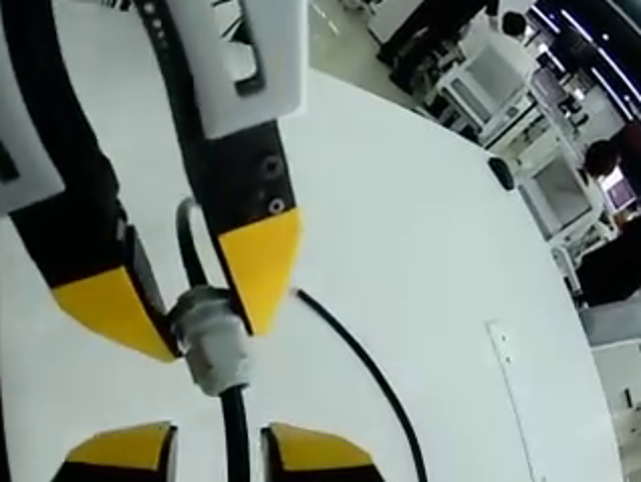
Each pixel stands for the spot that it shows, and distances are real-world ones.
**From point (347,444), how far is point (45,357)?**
~19.5cm

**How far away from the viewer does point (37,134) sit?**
~6.4cm

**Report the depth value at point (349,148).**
~56.6cm

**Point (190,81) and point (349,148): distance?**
~50.7cm

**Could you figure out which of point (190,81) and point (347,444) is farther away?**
point (347,444)

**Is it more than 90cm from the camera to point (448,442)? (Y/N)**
N

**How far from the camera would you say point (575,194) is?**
~204.7cm

